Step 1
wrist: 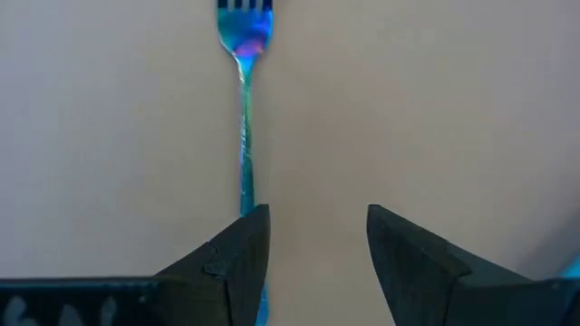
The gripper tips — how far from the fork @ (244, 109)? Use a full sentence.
The gap between the jaw tips and the fork @ (244, 109) is about 61 millimetres.
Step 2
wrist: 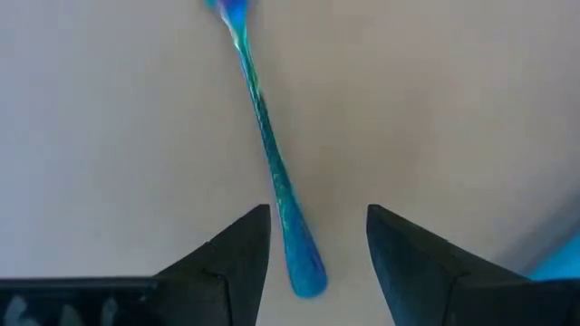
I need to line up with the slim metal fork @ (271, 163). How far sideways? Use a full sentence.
Centering the tool tip on the slim metal fork @ (271, 163) calls for a sideways translation of 19 millimetres to the left.
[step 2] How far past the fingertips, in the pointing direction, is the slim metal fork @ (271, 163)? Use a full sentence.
Moving straight along its axis, the tool tip reaches the level of the slim metal fork @ (271, 163) after 14 millimetres.
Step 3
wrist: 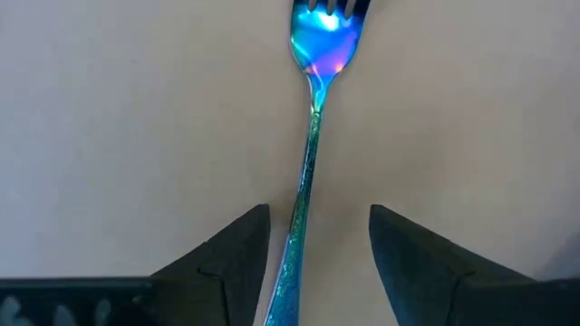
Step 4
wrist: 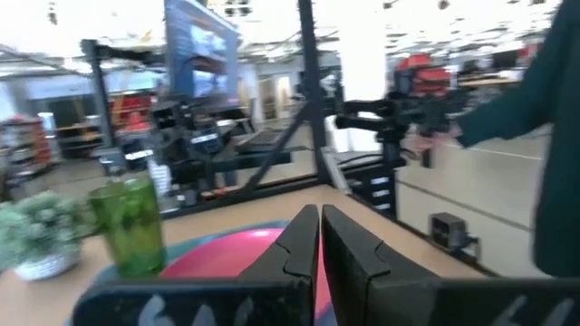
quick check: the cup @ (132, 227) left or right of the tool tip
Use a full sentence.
In this image, the cup @ (132, 227) sits on the gripper's left.
